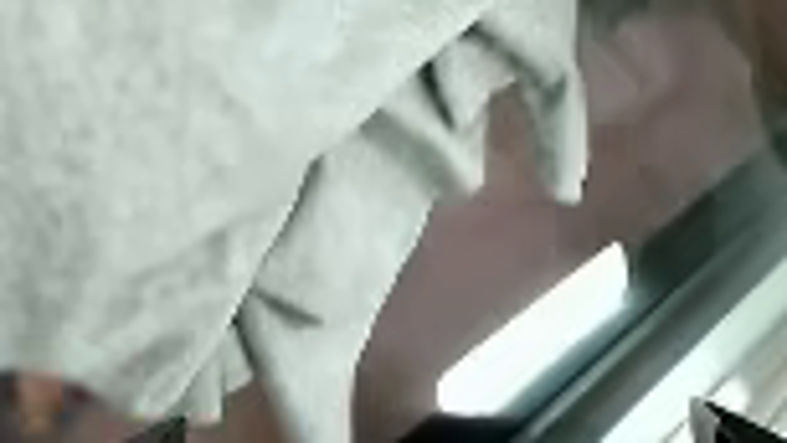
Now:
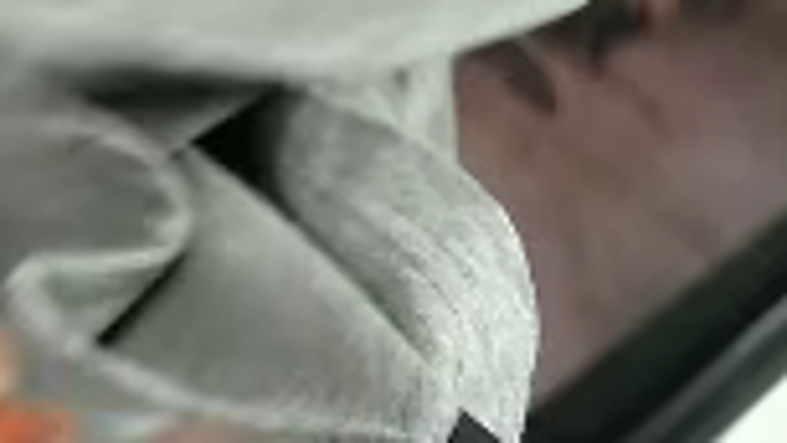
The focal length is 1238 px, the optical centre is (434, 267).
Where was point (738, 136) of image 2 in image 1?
[683, 131]
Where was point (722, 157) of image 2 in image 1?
[668, 150]
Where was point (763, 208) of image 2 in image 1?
[688, 201]
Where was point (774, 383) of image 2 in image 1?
[671, 367]
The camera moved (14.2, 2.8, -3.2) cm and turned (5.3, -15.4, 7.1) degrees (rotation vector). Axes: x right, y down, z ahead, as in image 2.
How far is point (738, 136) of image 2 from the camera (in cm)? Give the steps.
In image 1: (683, 131)
Lens distortion: small
Without the rotation = (683, 131) rotated by (-5.3, 15.4, -7.1) degrees = (1040, 185)
Shift in x = 1040 - 738 = 302 px
Pixels from centre = 1040 - 434 = 606 px
Depth = (focal length * move right - pixels from centre * move ahead) / shift = (1238 * 14.2 - 606 * (-3.2)) / 302 = (17579.6 - (-1939.2)) / 302 = 19518.8 / 302 = 64.6 cm
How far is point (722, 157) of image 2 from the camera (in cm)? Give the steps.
In image 1: (668, 150)
Lens distortion: small
Without the rotation = (668, 150) rotated by (-5.3, 15.4, -7.1) degrees = (1026, 208)
Shift in x = 1026 - 722 = 304 px
Pixels from centre = 1026 - 434 = 592 px
Depth = (focal length * move right - pixels from centre * move ahead) / shift = (1238 * 14.2 - 592 * (-3.2)) / 304 = (17579.6 - (-1894.4)) / 304 = 19474 / 304 = 64.1 cm
